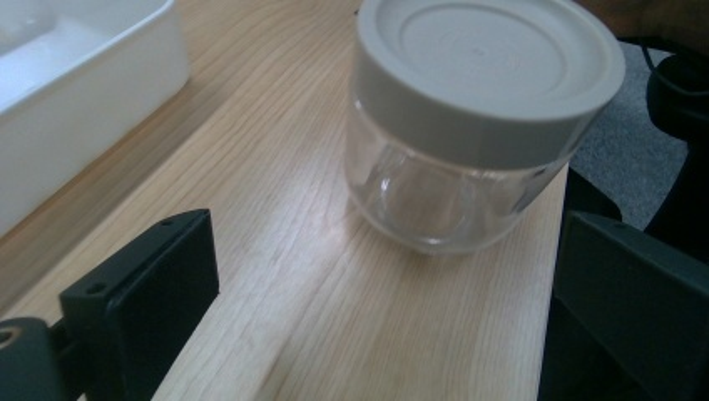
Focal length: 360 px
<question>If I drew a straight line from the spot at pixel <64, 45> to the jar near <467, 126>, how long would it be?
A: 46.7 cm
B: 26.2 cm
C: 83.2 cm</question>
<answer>B</answer>
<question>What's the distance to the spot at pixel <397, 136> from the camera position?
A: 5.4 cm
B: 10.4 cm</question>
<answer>B</answer>
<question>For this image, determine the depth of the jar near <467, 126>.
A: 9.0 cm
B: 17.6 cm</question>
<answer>A</answer>
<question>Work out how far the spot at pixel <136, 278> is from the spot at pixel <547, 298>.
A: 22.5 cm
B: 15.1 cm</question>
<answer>B</answer>
